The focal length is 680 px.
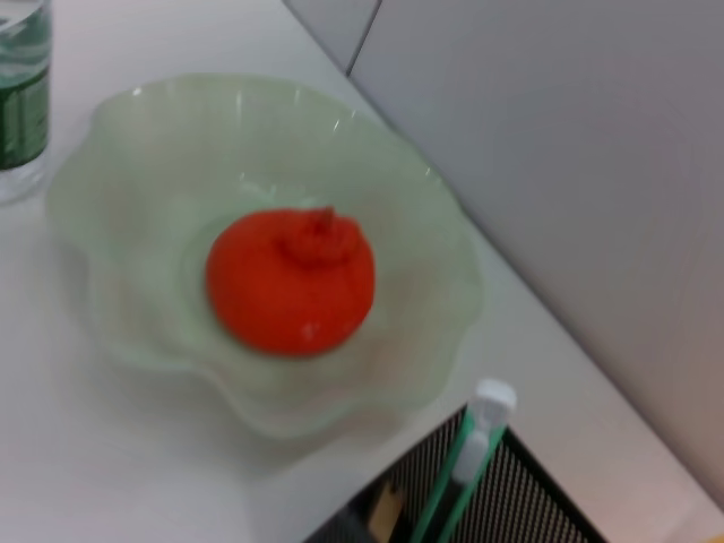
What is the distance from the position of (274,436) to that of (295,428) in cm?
1.1

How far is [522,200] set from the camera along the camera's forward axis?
44.6cm

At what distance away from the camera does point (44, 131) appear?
1.114 feet

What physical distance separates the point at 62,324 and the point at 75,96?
15.8 cm

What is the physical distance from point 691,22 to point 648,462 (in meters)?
0.250

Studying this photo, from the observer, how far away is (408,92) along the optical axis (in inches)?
19.06

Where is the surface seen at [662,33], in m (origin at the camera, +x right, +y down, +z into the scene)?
(0.146, -0.120, 0.345)

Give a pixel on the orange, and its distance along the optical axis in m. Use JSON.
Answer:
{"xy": [291, 279], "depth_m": 0.336}

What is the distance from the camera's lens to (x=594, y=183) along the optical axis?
0.403 m

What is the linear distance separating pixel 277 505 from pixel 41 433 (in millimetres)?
109

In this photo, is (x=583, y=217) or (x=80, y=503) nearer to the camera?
(x=80, y=503)

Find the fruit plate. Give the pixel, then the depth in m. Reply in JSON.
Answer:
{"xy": [137, 126], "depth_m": 0.360}

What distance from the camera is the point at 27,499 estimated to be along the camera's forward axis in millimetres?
285

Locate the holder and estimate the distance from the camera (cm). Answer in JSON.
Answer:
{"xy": [520, 498], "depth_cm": 27.1}

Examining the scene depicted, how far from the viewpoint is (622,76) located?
1.208 feet

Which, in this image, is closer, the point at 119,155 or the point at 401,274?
the point at 119,155

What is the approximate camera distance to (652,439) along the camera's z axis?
0.429 metres

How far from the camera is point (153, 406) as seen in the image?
0.326 metres

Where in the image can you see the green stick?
(470, 458)

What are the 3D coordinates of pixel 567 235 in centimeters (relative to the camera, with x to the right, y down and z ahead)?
(12.4, -2.3, 43.1)

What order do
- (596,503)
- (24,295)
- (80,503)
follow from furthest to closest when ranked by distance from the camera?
(596,503)
(24,295)
(80,503)

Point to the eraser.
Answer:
(387, 505)
